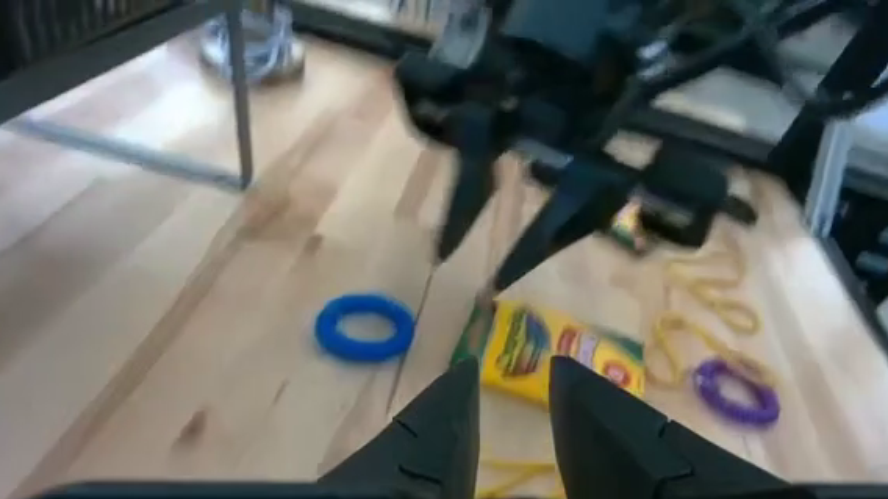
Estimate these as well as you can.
- Would a gripper nudging the black basket at pixel <21, 30> straight to the image's closest side edge push it left or right?
= left
- Suppose the image is mirrored so that its left and right trade places. Is the black basket at pixel <21, 30> then on the right or left side?
= right
